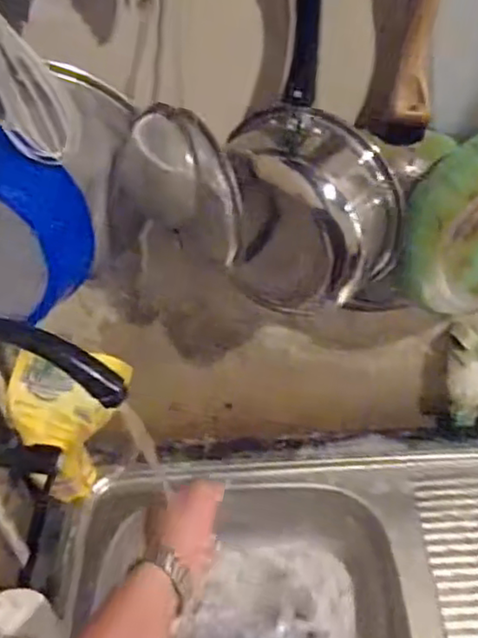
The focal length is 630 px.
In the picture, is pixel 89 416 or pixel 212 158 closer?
pixel 212 158

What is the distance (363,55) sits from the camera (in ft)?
1.81

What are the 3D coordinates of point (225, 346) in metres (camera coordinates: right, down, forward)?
(-0.018, 0.035, 0.839)

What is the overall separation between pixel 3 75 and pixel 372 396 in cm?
67.4

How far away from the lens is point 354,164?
0.56 m

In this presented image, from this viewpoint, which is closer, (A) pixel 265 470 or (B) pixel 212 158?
(B) pixel 212 158

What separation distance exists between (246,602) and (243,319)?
16.07 inches

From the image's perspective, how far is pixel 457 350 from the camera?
2.665 ft

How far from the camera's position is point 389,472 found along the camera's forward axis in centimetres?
89.1

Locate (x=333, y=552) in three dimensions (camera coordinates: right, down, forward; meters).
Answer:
(0.139, 0.337, 0.951)

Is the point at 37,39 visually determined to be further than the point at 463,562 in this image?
No

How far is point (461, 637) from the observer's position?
2.524 ft

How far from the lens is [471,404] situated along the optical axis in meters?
0.86

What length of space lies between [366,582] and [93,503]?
0.38m

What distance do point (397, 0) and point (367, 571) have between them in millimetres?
700

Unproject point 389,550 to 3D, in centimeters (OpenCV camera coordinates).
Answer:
(19.2, 29.3, 83.0)

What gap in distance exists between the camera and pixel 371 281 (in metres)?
0.60

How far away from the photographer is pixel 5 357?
2.908 feet

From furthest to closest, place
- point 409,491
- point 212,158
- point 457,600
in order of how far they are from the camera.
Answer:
point 409,491, point 457,600, point 212,158

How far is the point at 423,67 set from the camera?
531mm

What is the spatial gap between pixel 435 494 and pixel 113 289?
0.51 m

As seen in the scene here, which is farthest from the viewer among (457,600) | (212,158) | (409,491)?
(409,491)

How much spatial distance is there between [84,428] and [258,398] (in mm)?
247
